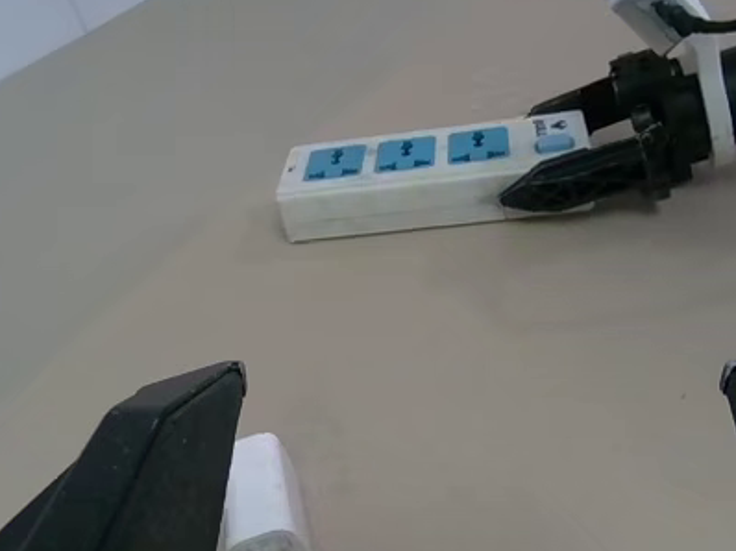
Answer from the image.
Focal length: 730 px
the power strip - width (inches): 2
the power strip end-to-end length (inches): 5
the power strip camera range (inches): 15
depth of the white charger (inches): 10
